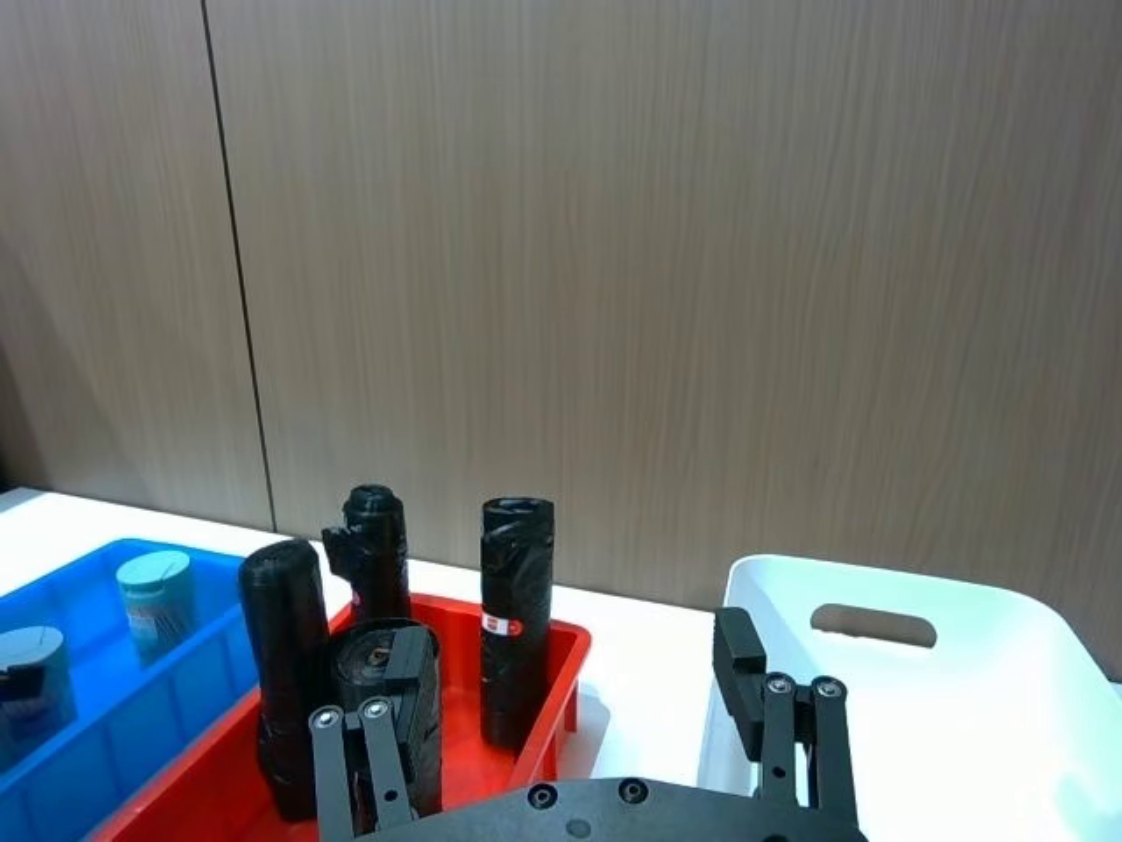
width of the black roll at (516, 544) ... 4.1 centimetres.
the black roll at (516, 544) length ... 16.2 centimetres.
